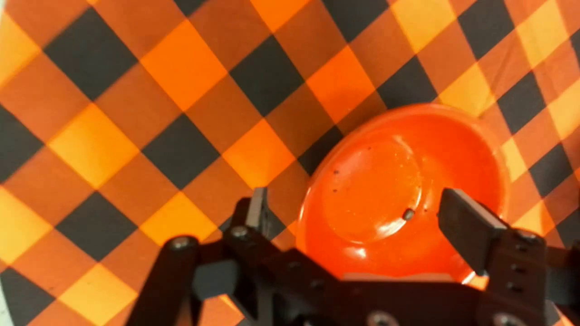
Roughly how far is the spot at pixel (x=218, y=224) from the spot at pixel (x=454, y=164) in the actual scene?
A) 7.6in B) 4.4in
A) 7.6in
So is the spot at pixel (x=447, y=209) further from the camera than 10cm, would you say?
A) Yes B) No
A) Yes
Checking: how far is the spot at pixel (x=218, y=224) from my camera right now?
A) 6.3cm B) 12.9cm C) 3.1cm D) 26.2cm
D) 26.2cm
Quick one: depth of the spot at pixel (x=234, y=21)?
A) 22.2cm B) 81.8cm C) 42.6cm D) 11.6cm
A) 22.2cm
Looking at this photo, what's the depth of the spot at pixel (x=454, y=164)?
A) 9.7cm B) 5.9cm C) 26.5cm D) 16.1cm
C) 26.5cm
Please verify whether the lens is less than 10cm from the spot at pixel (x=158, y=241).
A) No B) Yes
A) No
